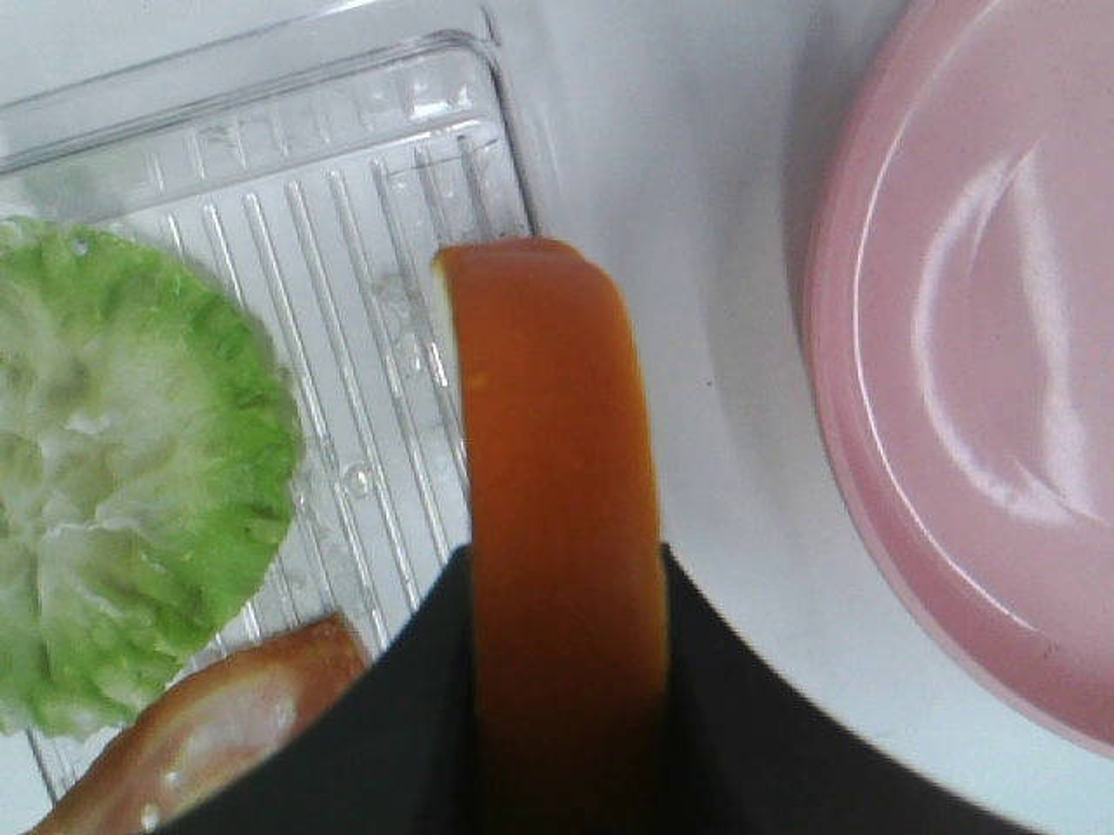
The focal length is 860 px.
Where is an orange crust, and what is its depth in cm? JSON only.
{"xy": [570, 627], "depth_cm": 7.9}
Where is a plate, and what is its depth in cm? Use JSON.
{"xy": [961, 287], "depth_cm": 20.1}
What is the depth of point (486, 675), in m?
0.078
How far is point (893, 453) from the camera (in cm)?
20.4
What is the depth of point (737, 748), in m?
0.071
